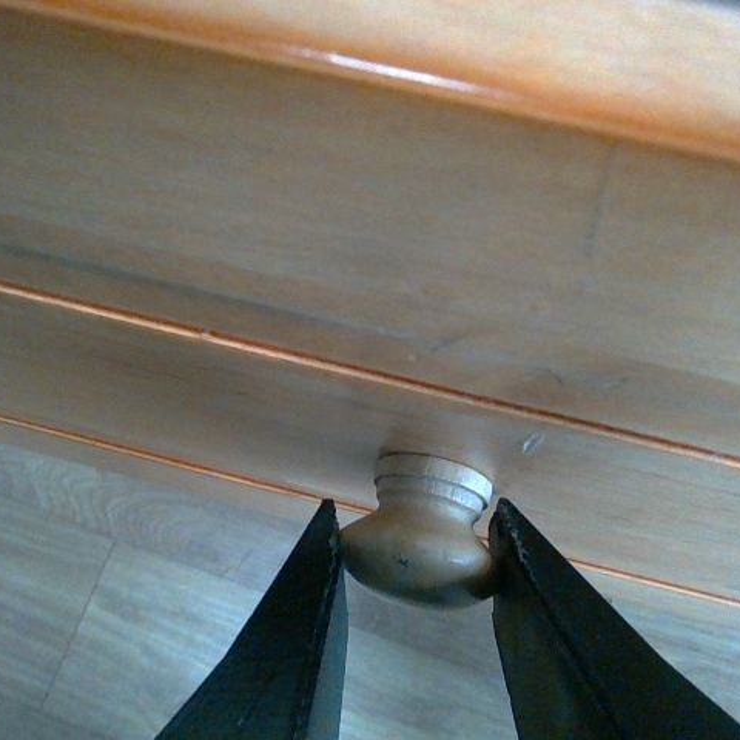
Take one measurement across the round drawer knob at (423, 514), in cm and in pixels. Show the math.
Actual size ~ 2.1 cm
Edge pixels: (423, 454), (423, 606)
Size in pixels = 606 - 454 = 152 px
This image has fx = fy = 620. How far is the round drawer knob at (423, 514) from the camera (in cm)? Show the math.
Distance from the camera = focal length * actual size / size in pixels = 620 * 2.1 / 152 = 8.6 cm
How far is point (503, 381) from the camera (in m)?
0.069
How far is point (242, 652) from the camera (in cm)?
6.6
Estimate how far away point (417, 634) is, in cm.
39.3
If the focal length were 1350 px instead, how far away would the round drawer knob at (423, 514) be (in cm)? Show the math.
Distance from the camera = focal length * actual size / size in pixels = 1350 * 2.1 / 152 = 18.7 cm
